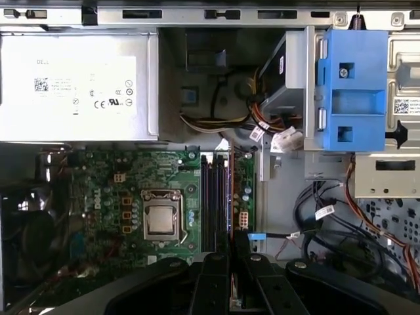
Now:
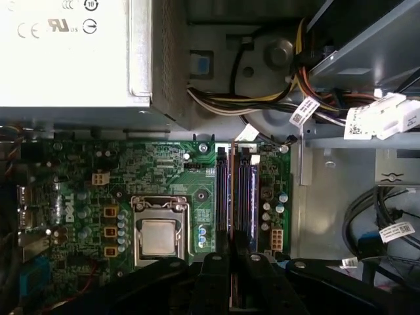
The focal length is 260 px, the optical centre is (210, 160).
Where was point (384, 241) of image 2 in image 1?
[316, 218]
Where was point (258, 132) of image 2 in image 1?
[230, 144]
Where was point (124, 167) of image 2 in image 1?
[136, 169]
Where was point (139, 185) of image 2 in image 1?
[147, 182]
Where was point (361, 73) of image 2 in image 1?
[291, 107]
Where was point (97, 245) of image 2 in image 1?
[117, 225]
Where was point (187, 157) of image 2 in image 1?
[180, 162]
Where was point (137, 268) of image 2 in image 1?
[146, 241]
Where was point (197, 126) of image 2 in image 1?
[187, 140]
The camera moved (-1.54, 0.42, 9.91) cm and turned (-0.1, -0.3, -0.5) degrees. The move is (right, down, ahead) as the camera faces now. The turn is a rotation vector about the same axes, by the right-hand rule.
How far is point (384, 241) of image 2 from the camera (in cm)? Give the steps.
In image 1: (316, 218)
Lens distortion: small
Corrected for the turn = (316, 218) rotated by (0.1, 0.3, 0.5) degrees = (317, 219)
Parallax in x = 317 - 384 = -67 px
Pixels from centre = 317 - 210 = 107 px
Depth = (focal length * move right - pixels from centre * move ahead) / parallax = (260 * (-1.54) - 107 * 9.91) / (-67) = (-400.4 - 1060.37) / (-67) = -1460.77 / (-67) = 21.8 cm
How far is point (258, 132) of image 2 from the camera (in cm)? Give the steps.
In image 1: (230, 144)
Lens distortion: small
Corrected for the turn = (230, 144) rotated by (0.1, 0.3, 0.5) degrees = (232, 144)
Parallax in x = 232 - 258 = -26 px
Pixels from centre = 232 - 210 = 22 px
Depth = (focal length * move right - pixels from centre * move ahead) / parallax = (260 * (-1.54) - 22 * 9.91) / (-26) = (-400.4 - 218.02) / (-26) = -618.42 / (-26) = 23.8 cm
